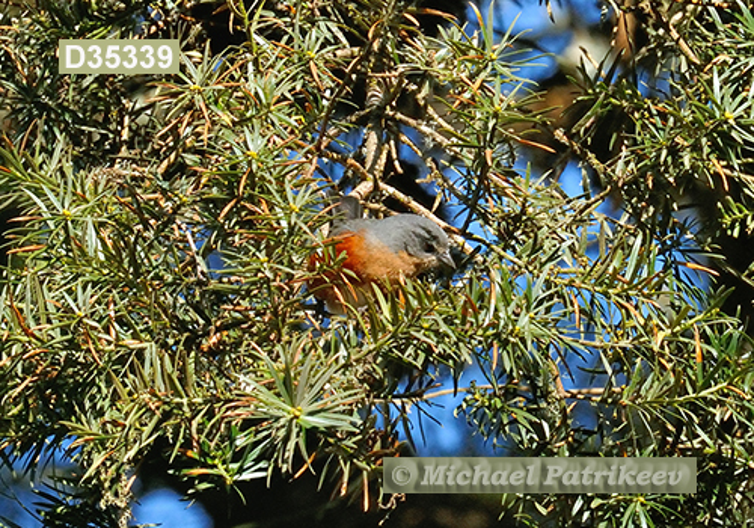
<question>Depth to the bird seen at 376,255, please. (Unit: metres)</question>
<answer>0.622 m</answer>
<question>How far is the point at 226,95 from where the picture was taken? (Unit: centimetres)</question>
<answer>52.9 cm</answer>
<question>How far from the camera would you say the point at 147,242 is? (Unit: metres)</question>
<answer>0.525 m</answer>
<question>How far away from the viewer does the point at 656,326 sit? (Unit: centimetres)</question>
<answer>51.8 cm</answer>
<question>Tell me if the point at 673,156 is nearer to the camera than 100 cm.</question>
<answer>yep</answer>
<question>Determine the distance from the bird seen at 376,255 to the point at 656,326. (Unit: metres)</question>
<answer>0.157 m</answer>
